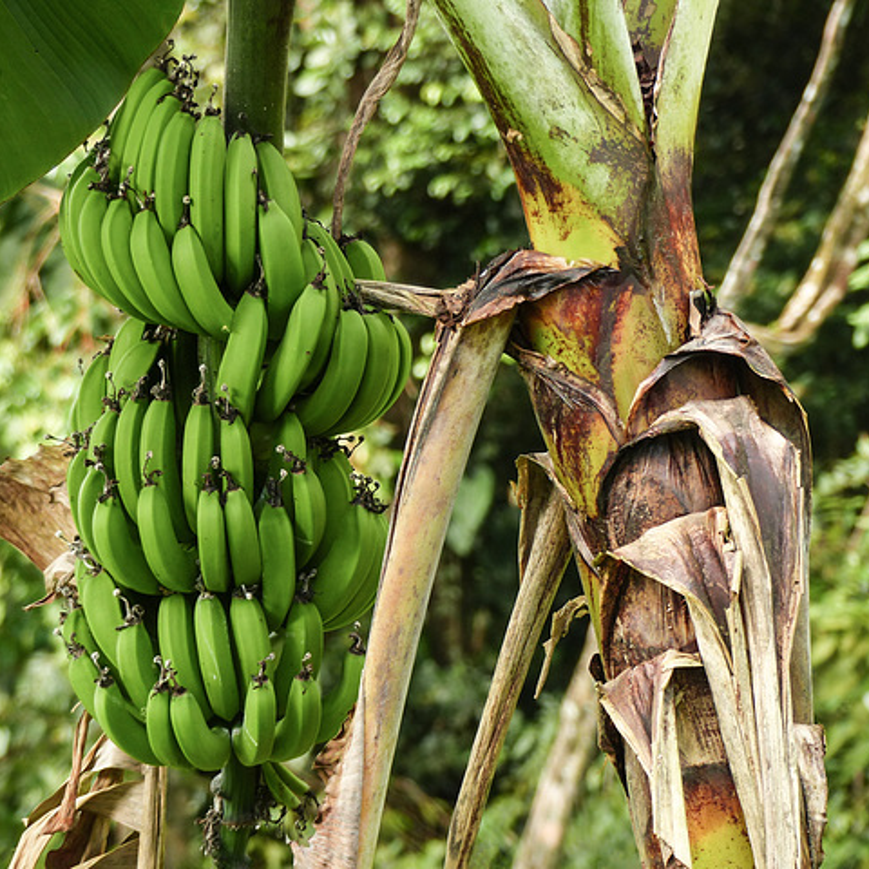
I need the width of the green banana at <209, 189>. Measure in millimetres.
33mm
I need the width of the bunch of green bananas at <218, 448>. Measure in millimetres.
297mm
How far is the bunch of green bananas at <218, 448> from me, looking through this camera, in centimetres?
147cm
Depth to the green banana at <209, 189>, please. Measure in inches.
58in
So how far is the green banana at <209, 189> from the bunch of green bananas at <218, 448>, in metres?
0.24m
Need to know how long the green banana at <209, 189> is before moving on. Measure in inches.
6in
